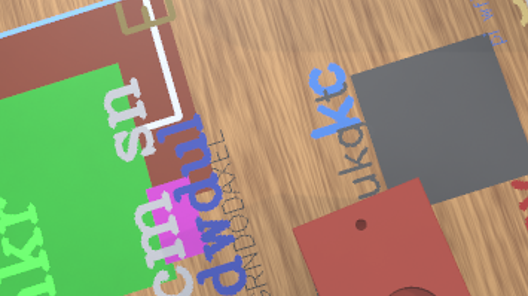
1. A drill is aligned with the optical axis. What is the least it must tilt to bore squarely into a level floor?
18°.
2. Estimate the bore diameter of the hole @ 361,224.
0.005 meters.
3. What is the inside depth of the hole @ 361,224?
0.003 meters.
